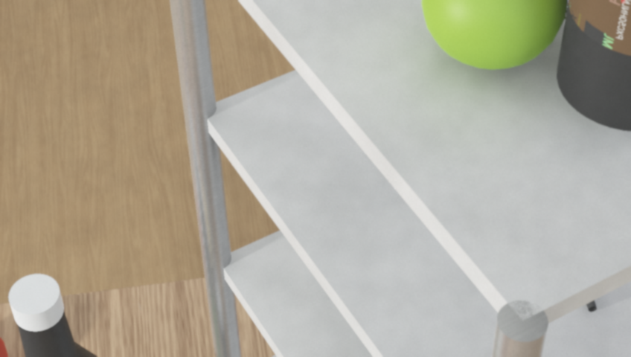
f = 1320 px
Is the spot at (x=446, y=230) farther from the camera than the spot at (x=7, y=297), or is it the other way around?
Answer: The spot at (x=7, y=297)
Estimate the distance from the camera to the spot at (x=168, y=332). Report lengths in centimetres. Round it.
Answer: 113 centimeters
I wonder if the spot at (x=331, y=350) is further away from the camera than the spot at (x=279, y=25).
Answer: Yes
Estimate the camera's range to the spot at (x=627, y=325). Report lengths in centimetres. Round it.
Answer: 63 centimeters
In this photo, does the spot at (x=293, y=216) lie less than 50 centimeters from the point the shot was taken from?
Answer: No
